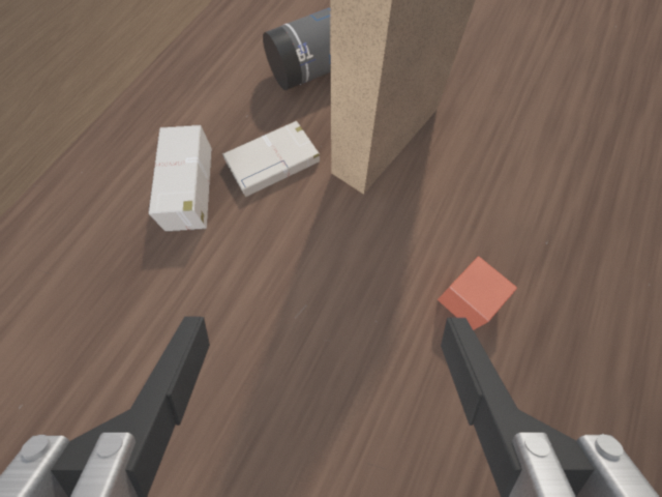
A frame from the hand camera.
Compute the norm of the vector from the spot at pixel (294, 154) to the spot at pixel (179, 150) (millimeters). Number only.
93
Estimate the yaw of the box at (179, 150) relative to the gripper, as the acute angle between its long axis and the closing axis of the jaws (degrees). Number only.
86
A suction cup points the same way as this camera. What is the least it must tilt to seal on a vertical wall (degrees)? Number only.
67
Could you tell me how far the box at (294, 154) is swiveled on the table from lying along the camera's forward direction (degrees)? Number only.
61
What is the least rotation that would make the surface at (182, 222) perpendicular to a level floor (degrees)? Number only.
0
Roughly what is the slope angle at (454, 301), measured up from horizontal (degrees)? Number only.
90
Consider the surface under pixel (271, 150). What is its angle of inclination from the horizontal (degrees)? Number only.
0
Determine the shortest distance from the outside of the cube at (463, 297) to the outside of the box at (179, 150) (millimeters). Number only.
194
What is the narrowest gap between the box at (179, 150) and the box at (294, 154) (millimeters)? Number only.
14
